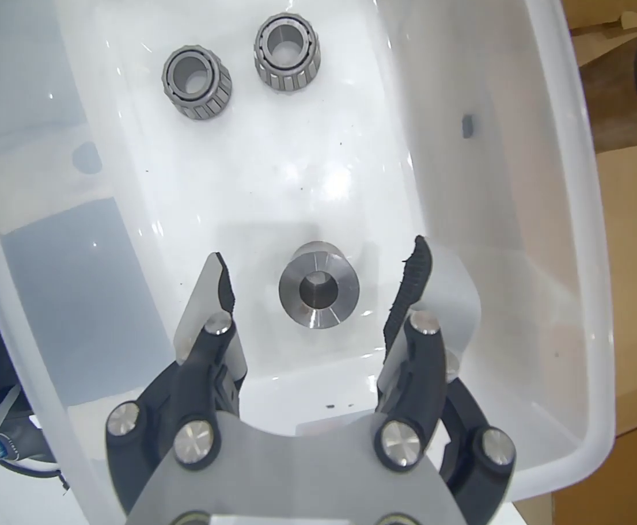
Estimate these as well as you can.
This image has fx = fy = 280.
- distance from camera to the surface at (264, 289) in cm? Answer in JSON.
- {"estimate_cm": 18.2}
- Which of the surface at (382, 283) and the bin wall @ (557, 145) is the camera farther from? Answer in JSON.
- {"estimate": "surface at (382, 283)"}
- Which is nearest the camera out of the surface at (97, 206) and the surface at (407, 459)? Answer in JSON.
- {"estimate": "surface at (407, 459)"}
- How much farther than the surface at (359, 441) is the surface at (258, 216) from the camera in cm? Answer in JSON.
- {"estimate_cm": 11.4}
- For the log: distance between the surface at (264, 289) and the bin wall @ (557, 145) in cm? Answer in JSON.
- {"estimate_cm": 15.8}
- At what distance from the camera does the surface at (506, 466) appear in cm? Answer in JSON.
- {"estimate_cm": 6.5}
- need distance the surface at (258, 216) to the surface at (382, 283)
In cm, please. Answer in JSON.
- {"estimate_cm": 9.1}
